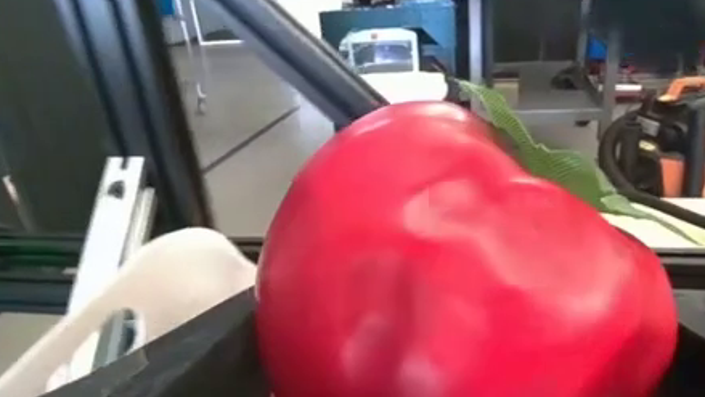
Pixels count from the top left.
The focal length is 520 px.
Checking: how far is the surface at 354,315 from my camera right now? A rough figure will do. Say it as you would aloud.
Eight centimetres.
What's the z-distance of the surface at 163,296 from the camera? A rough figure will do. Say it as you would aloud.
Twenty-two centimetres.
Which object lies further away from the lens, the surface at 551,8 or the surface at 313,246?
The surface at 551,8.
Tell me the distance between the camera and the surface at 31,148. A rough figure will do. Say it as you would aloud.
Two hundred seventeen centimetres.
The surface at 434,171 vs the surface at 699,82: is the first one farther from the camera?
No.
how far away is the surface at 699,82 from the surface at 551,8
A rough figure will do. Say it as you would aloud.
One hundred sixty-two centimetres.
